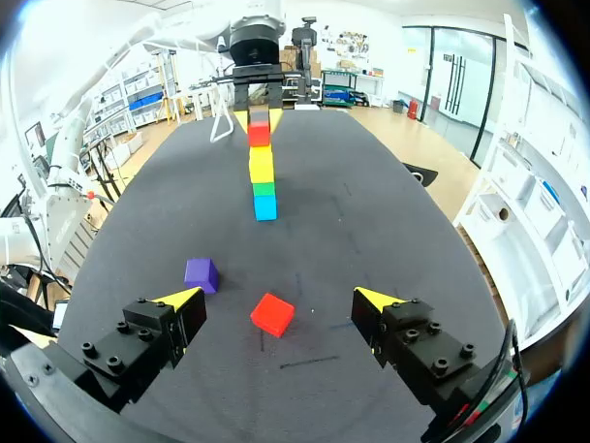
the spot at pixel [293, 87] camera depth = 3028 mm
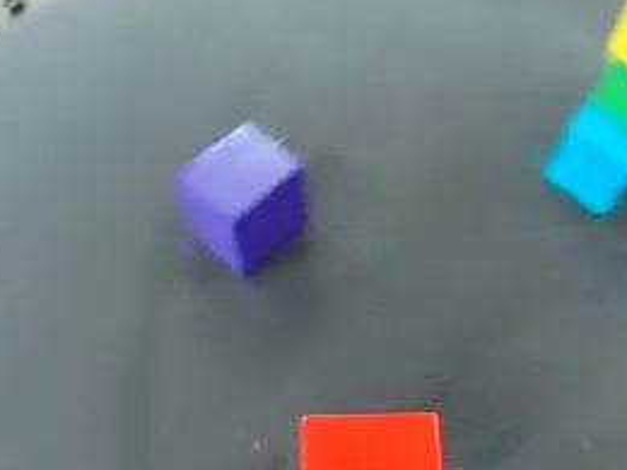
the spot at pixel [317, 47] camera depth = 242 mm
